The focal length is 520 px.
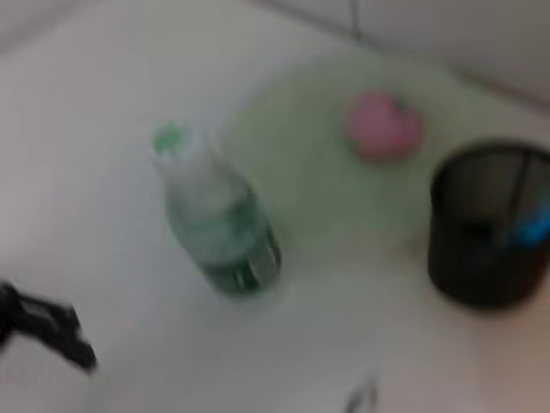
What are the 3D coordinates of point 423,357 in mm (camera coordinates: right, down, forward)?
(101, 107, 373)

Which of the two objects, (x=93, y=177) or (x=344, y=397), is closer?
(x=344, y=397)

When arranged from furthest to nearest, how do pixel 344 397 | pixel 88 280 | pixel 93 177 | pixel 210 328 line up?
pixel 93 177 > pixel 88 280 > pixel 210 328 > pixel 344 397

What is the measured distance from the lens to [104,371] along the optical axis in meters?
0.42

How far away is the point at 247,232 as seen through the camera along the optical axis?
38.9 cm

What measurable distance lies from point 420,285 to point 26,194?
0.44 meters

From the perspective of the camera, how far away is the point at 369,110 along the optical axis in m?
0.50

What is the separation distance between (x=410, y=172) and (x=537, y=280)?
0.15 meters

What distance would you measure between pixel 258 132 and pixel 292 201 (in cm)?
11.8

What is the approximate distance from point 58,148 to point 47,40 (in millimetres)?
254

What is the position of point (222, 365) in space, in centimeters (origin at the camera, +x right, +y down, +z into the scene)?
(-4.5, 12.1, 40.1)

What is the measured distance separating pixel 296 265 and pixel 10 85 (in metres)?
0.56

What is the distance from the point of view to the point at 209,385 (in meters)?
0.39

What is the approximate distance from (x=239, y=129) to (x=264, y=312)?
0.769ft

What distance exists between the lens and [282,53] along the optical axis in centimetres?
67.0

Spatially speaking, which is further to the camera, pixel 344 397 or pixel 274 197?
pixel 274 197

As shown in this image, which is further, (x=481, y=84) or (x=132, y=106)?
(x=132, y=106)

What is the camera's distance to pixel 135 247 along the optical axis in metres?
0.51

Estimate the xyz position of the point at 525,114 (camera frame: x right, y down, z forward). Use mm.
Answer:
(233, -89, 500)

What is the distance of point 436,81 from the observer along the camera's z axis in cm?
54.6

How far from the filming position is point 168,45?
743 mm

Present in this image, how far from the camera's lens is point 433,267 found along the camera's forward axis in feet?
1.31

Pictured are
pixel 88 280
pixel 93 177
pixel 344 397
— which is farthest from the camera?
pixel 93 177
